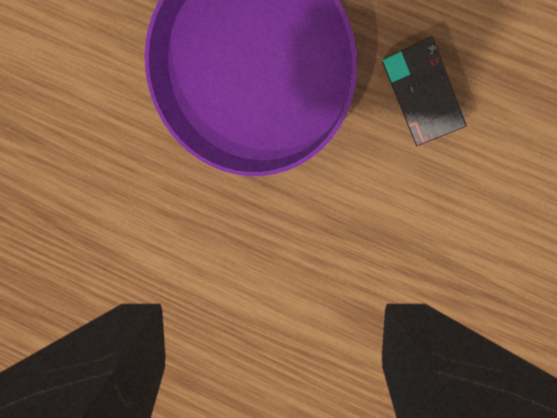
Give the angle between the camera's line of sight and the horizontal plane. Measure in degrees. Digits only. 66
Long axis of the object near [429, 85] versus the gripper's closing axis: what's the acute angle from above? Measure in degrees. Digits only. 64
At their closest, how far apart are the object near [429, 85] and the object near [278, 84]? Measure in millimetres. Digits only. 14
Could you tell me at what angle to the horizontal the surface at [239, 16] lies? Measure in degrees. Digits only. 0
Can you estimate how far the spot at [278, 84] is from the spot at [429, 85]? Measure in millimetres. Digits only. 98
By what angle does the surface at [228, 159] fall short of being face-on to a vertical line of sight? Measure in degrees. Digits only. 84
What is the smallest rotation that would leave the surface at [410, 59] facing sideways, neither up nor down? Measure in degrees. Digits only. 90
